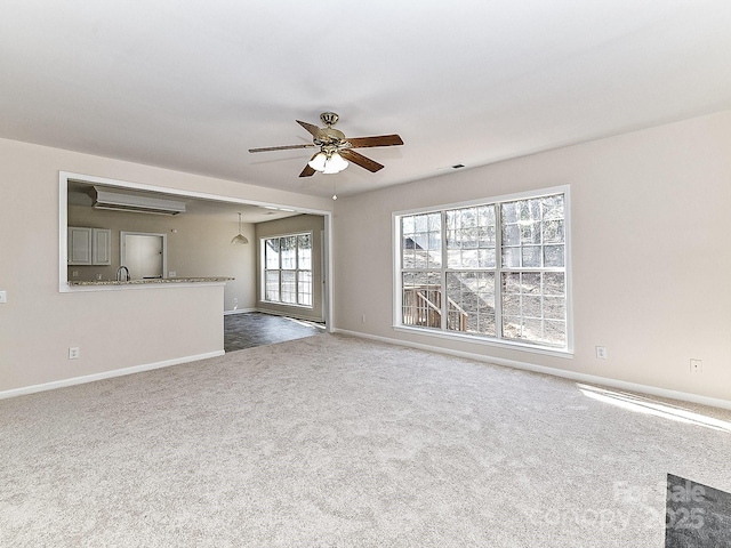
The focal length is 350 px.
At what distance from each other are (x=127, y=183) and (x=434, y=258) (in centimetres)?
402

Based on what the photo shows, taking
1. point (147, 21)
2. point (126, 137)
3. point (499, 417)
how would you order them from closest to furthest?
point (147, 21), point (499, 417), point (126, 137)

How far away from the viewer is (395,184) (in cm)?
529

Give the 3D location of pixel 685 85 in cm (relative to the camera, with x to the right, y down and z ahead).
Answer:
(226, -133, 247)

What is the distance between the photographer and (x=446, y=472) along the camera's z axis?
206 cm

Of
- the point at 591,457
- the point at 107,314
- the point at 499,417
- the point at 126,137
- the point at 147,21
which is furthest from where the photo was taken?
the point at 107,314

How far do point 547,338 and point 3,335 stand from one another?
5.62 meters

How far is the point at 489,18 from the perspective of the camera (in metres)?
1.78

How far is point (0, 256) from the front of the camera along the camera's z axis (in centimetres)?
335

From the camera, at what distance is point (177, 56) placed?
2080 millimetres

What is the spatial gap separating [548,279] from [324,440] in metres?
3.02

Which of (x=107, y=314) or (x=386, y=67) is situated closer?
(x=386, y=67)

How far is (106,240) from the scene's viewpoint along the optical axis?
6926mm

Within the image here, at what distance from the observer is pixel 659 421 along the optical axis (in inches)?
106

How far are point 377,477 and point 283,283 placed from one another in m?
7.33

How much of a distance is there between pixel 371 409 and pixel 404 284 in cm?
274

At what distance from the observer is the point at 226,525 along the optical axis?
1.64 metres

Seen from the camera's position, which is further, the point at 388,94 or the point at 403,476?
the point at 388,94

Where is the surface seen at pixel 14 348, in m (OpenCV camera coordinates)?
(-3.44, 0.73, 3.42)

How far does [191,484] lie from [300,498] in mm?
642

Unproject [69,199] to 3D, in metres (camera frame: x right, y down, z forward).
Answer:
(-5.09, -1.28, 6.00)

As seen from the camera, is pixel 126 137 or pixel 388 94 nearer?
pixel 388 94

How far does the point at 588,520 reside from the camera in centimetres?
167
